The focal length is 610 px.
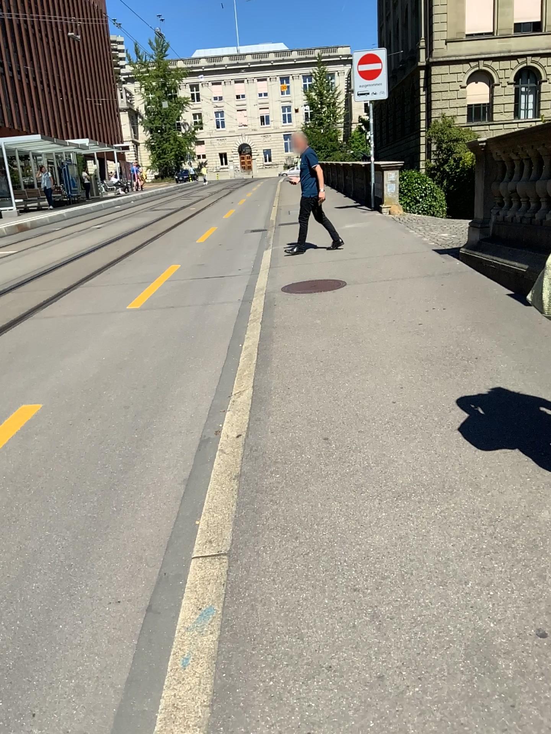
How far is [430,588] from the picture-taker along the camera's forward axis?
2006mm

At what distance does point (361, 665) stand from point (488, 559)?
0.63 metres

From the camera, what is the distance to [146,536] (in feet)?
8.59

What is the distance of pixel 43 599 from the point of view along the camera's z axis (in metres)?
2.30

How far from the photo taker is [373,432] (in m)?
3.14

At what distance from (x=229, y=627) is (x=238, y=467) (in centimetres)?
107

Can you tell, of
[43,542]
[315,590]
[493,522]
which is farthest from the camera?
[43,542]

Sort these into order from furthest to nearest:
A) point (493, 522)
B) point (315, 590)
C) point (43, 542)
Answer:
point (43, 542) > point (493, 522) > point (315, 590)

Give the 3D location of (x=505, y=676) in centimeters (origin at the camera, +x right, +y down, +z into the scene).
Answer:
(62, 84, 165)

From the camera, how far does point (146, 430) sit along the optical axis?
373 cm

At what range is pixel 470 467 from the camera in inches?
107

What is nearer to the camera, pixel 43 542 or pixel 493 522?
pixel 493 522

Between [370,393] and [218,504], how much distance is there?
1363 mm

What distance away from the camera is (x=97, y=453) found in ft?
11.4

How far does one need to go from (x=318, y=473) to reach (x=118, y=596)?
1.01m

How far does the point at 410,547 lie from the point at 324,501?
46 centimetres

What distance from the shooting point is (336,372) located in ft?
13.2

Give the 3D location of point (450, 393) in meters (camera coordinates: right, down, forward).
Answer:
(1.02, 0.16, 3.58)

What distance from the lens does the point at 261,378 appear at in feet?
13.3

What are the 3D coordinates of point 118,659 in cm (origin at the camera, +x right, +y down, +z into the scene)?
(-51, 95, 197)

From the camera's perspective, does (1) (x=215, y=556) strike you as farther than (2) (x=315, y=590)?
Yes

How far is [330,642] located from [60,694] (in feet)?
2.74
